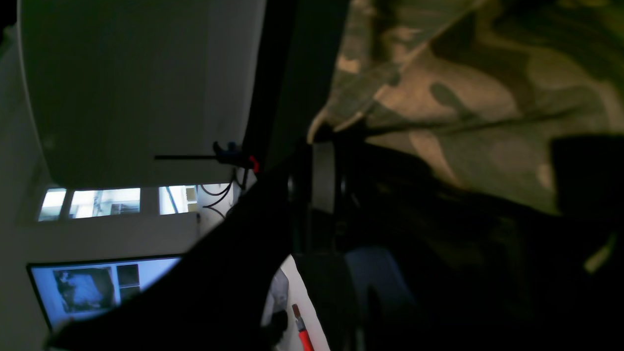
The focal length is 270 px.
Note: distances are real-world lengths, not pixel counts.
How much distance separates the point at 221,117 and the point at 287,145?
34.6 cm

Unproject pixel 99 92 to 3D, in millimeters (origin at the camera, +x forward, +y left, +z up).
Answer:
(641, 499, 195)

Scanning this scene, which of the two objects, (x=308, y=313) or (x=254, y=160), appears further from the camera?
(x=254, y=160)

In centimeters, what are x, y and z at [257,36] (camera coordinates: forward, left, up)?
(67.9, 13.7, 34.7)

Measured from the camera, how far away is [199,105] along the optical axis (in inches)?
29.14

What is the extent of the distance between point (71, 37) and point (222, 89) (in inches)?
12.55

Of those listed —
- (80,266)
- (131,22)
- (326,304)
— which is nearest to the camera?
(326,304)

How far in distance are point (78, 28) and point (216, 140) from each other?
376 mm

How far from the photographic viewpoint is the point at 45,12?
1.781ft

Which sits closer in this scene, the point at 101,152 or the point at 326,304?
the point at 326,304

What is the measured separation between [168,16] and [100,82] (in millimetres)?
222

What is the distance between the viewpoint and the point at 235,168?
2.958 feet

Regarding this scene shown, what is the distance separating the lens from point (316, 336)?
46.2 cm

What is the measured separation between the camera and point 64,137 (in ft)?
2.17

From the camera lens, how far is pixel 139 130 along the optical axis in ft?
2.36

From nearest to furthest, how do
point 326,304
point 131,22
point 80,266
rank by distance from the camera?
point 326,304
point 131,22
point 80,266

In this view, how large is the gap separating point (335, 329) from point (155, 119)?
0.67 meters

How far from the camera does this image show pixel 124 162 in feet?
2.47

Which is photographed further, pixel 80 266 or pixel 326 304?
pixel 80 266

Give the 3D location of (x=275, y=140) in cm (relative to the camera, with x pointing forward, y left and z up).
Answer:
(58.3, 7.8, 7.4)

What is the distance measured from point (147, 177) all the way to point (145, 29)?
0.40m

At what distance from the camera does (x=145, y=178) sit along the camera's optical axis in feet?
2.62

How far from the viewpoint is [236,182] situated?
0.92 meters
